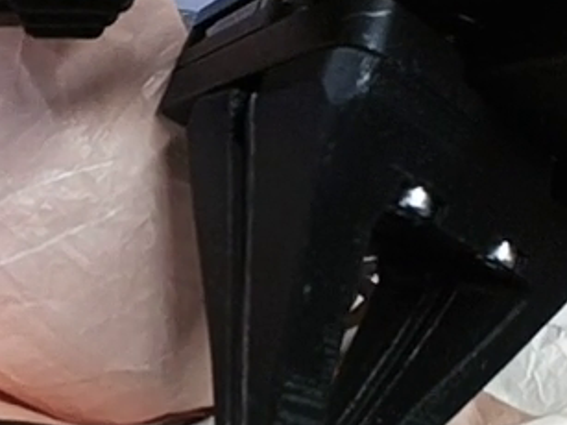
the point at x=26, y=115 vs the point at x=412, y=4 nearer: point at x=412, y=4
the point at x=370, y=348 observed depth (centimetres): 11.4
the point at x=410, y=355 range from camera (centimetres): 10.8
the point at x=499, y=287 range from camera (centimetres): 10.6
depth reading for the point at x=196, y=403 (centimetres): 14.4
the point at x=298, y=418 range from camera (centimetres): 9.0
